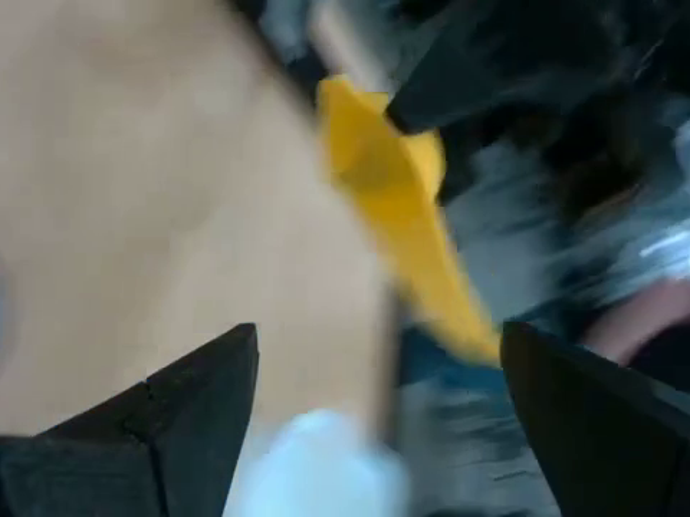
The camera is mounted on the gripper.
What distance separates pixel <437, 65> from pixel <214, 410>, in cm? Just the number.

12.8

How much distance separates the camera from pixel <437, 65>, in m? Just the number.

0.154

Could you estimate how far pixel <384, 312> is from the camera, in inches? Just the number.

20.9

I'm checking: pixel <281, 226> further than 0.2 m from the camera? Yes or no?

Yes.

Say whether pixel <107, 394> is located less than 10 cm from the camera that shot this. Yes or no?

No.

